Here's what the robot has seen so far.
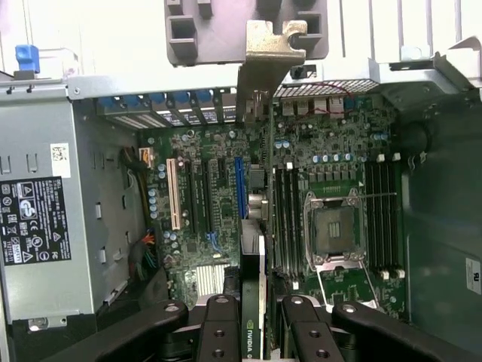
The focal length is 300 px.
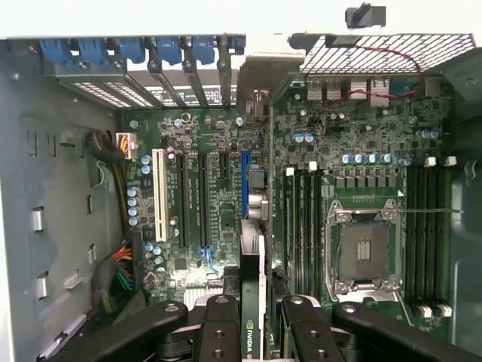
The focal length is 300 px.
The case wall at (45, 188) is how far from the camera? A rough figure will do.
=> about 0.17 meters
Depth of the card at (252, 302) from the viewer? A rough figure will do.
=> about 0.13 meters
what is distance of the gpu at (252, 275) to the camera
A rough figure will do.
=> about 0.13 meters
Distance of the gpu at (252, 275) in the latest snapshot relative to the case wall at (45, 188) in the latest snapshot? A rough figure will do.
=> about 0.13 meters
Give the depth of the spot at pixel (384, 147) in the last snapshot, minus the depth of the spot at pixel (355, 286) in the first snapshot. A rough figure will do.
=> -0.09 meters
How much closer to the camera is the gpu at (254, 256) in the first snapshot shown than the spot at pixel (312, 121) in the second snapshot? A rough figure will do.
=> 0.14 meters
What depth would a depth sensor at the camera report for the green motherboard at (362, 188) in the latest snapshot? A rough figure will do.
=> about 0.29 meters
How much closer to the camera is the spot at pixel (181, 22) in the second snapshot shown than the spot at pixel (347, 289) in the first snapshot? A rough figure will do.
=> 0.25 meters
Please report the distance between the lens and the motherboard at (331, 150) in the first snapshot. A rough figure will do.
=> about 0.37 meters
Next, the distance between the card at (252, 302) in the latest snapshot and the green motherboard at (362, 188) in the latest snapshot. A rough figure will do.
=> about 0.21 meters
